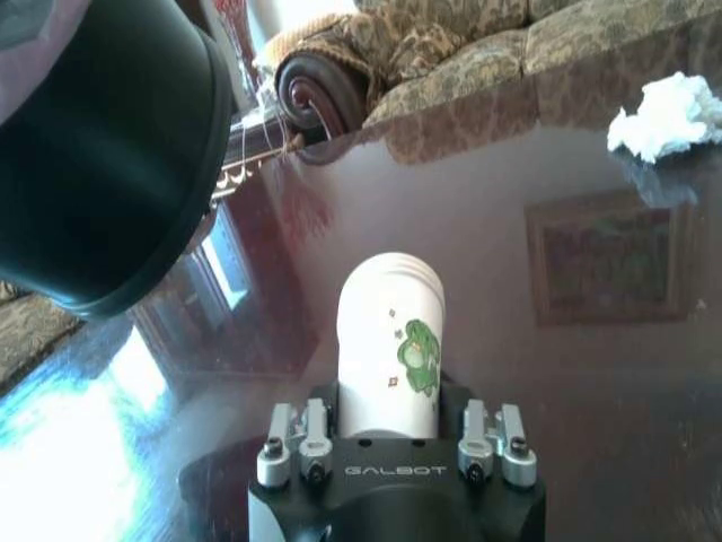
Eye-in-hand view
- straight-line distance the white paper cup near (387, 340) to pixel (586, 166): 36.5 cm
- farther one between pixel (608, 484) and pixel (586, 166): pixel (586, 166)
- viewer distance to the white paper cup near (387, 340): 20.6 cm
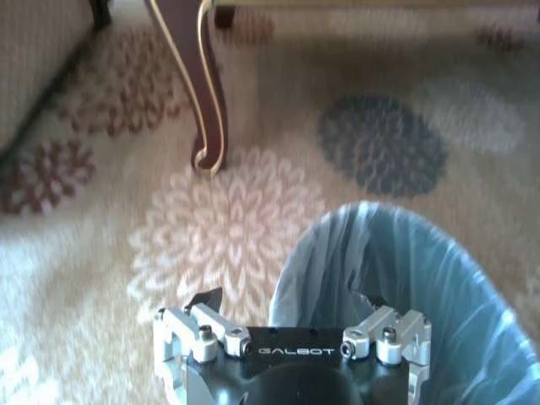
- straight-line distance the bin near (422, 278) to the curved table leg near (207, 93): 52.0 cm
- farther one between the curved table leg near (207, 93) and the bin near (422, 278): the curved table leg
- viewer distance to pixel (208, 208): 68.7 cm
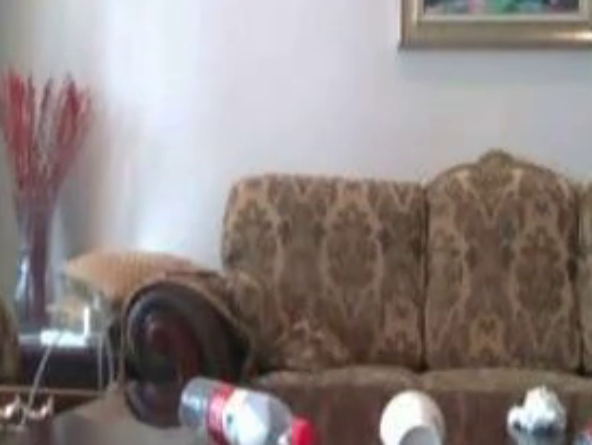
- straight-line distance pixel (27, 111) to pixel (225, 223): 94.5 cm
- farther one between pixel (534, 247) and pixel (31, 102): pixel (31, 102)
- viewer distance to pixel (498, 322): 249.8 cm
